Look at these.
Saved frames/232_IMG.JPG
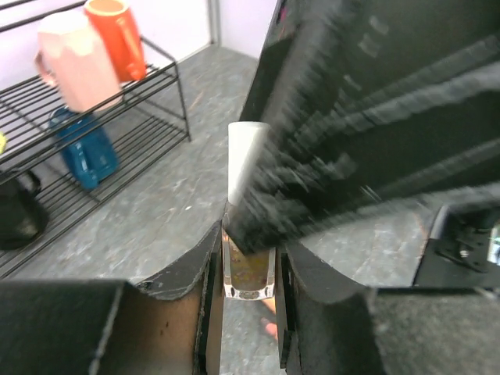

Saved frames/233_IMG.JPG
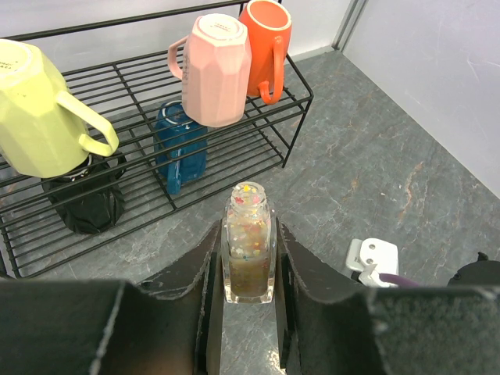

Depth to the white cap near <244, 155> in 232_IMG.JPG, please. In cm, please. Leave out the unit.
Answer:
10.0
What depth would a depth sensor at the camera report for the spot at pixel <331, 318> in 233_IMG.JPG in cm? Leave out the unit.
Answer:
4.5
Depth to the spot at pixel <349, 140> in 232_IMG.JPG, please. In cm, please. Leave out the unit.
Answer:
6.7
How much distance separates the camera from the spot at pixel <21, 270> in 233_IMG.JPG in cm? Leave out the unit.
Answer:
39.0
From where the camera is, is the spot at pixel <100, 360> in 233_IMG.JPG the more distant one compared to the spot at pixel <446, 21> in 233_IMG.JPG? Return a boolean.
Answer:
False
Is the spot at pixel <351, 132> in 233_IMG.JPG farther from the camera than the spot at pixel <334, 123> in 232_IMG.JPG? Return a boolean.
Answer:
True
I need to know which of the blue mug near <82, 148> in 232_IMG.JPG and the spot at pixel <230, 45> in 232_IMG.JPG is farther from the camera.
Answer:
spot at pixel <230, 45> in 232_IMG.JPG
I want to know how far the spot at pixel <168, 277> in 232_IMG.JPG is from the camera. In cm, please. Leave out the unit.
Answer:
8.3
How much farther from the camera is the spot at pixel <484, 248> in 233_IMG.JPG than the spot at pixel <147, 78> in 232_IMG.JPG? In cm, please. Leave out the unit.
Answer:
8.7
